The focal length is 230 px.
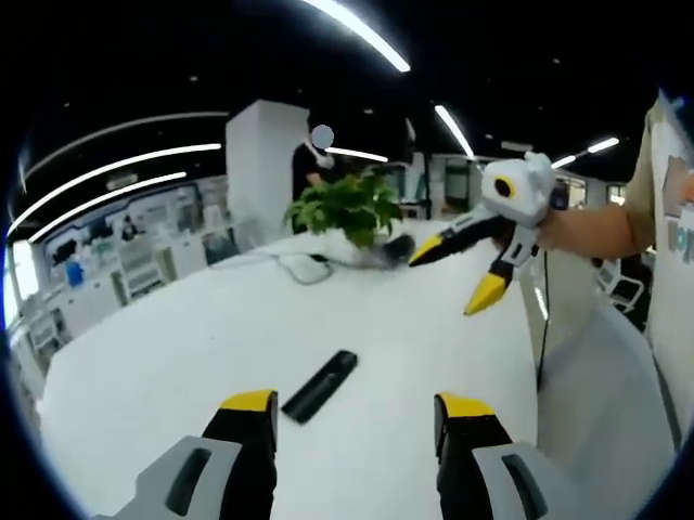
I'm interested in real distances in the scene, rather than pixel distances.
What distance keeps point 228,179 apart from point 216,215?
63.8cm

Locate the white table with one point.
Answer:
[163,347]

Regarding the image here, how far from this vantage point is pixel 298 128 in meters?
2.850

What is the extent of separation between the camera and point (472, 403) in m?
0.079

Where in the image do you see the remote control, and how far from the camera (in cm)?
(320, 386), 29.6 cm

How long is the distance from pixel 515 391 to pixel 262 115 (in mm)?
3556

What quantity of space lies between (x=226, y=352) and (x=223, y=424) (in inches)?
14.63

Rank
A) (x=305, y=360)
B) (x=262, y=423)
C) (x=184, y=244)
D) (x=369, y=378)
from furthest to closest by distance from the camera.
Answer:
(x=184, y=244) → (x=305, y=360) → (x=369, y=378) → (x=262, y=423)

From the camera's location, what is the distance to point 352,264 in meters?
0.782

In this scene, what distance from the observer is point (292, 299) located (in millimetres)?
567

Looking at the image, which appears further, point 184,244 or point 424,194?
point 184,244

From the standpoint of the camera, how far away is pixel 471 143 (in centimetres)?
334.4

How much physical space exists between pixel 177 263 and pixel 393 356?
261.4 cm

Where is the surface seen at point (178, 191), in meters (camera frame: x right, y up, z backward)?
(-2.707, 1.332, -2.471)

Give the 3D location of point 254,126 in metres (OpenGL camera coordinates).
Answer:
(-1.417, 2.097, -2.378)

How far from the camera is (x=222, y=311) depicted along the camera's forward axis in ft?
1.699

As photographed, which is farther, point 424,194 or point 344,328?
point 424,194

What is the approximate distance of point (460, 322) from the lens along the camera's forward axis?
433 millimetres

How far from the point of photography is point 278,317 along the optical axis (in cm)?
48.8
